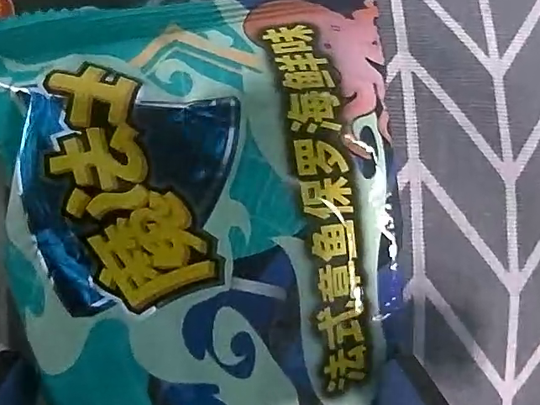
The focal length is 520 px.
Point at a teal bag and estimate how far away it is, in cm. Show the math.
Pixel: (198, 162)
Edge pixels: (24, 329), (396, 270)
Size in the image = sqrt((396 - 24)**2 + (329 - 270)**2) = 377 px
True size ~ 7.8 cm
Distance = focal length * true size / size in the image = 520 * 7.8 / 377 = 10.8 cm
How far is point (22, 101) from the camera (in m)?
0.101
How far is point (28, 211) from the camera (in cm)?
10.0
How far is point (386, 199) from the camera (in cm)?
10.0
